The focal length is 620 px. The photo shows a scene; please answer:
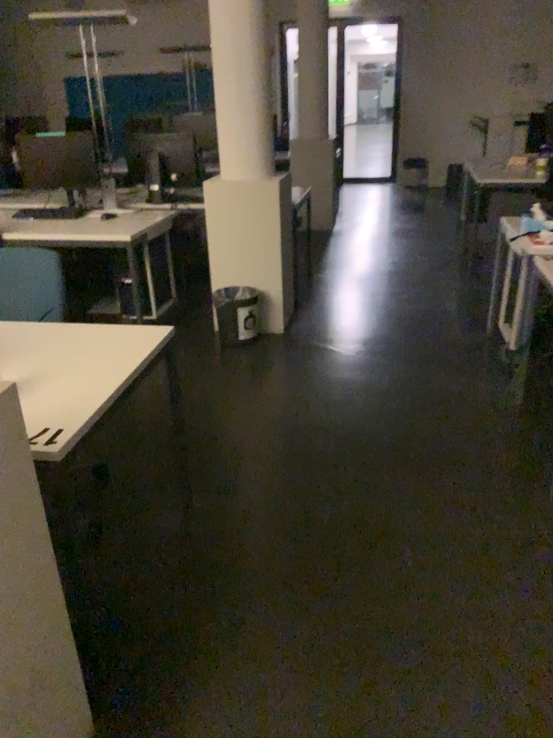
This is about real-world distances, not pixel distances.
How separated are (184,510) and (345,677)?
3.00ft

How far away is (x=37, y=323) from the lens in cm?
221

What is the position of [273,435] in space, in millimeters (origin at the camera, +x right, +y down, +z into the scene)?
(-8, 342, 2832)

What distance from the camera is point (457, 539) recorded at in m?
2.13

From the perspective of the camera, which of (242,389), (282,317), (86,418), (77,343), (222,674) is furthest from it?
(282,317)

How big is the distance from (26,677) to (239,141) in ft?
10.2

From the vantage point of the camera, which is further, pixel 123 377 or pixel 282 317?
pixel 282 317

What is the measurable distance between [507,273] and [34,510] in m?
2.69

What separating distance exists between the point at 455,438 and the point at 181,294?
8.80 feet

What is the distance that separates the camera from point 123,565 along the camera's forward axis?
2066 millimetres

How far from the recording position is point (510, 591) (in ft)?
6.24

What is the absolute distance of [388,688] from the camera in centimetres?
161

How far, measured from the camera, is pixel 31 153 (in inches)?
163

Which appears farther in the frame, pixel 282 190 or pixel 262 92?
pixel 282 190

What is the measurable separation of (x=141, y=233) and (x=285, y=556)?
2347 millimetres

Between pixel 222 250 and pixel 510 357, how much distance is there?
185cm

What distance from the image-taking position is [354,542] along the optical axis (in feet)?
7.02

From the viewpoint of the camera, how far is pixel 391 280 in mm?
4984

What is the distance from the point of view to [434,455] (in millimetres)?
2623

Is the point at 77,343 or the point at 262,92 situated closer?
the point at 77,343

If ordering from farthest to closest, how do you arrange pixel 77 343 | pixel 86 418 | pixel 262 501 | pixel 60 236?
pixel 60 236 > pixel 262 501 > pixel 77 343 > pixel 86 418

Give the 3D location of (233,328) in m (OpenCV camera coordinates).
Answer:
(-0.26, -0.20, 3.87)

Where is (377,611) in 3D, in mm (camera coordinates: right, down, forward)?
(306, 751, 1849)
